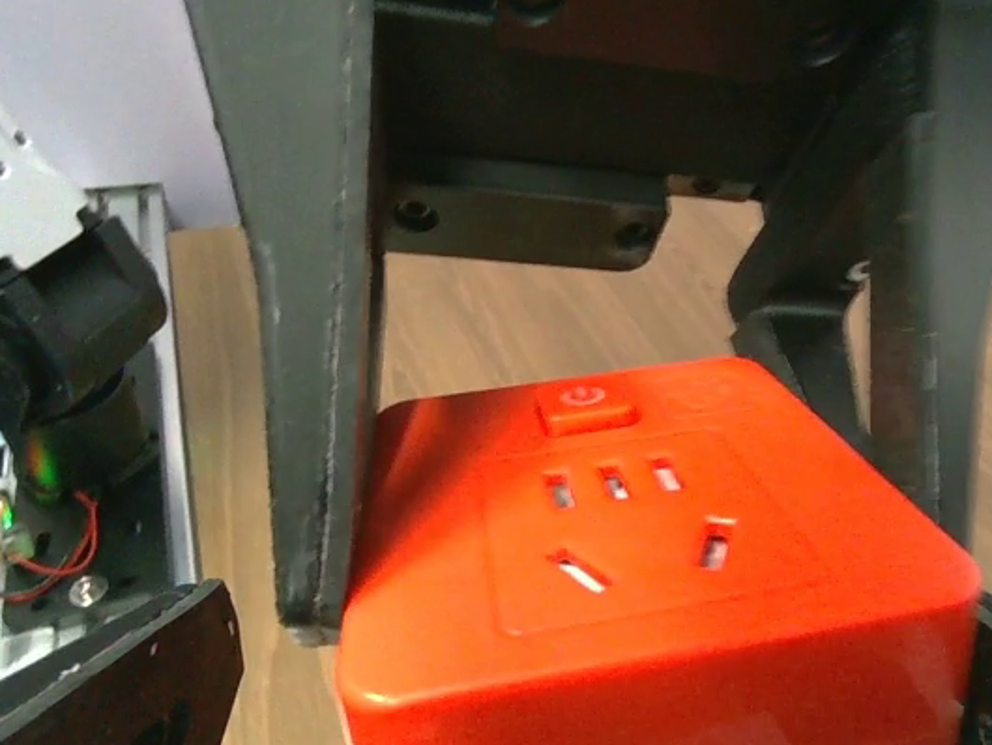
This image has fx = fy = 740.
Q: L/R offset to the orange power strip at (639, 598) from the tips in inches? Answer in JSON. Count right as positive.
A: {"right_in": 0.2}
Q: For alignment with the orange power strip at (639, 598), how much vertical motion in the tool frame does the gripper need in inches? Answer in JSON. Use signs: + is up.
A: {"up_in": 0.9}
